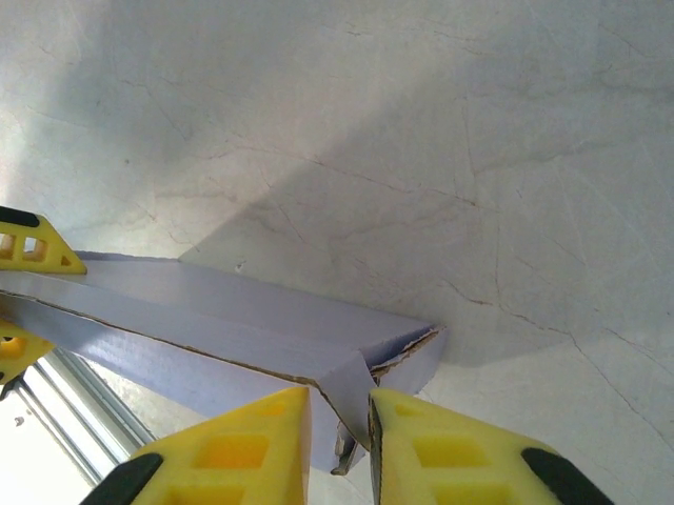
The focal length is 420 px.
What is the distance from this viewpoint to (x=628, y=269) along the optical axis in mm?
197

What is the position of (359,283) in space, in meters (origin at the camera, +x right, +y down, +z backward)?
(0.017, 0.018, -0.254)

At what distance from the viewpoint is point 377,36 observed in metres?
0.243

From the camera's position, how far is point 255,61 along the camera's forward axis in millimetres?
278

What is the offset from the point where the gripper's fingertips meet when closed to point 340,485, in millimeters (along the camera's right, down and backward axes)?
(4, 114, -172)

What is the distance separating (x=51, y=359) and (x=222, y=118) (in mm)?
282

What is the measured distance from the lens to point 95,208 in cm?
34.9

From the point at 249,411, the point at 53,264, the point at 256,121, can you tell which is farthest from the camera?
the point at 256,121

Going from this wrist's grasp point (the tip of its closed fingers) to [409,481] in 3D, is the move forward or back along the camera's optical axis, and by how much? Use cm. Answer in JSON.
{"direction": "back", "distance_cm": 3.6}

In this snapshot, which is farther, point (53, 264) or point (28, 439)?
point (28, 439)

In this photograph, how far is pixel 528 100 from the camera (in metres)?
0.212

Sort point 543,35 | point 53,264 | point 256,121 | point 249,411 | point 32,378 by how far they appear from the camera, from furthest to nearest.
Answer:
point 32,378, point 256,121, point 543,35, point 53,264, point 249,411

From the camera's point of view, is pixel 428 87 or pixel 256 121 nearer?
pixel 428 87

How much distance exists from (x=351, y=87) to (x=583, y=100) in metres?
0.125

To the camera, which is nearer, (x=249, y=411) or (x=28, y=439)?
(x=249, y=411)

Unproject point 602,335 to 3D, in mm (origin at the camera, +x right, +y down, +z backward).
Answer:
(134, 40, -203)

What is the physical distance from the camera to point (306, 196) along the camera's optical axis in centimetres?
26.6

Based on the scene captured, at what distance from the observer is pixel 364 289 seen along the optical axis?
0.253 meters

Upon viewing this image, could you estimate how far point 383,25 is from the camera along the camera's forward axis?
241 mm

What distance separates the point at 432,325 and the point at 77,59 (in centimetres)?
36.4

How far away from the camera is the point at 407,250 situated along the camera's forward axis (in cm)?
24.1

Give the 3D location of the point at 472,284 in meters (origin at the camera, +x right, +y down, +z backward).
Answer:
(0.077, 0.017, -0.227)

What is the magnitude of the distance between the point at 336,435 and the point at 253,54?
0.846 ft

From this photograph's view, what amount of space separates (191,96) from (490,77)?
8.13 inches

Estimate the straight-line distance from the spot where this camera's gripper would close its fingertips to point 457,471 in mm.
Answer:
38

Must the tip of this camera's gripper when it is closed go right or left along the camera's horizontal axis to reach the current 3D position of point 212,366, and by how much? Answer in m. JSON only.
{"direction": "left", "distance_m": 0.035}

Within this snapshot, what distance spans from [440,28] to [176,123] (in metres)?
0.197
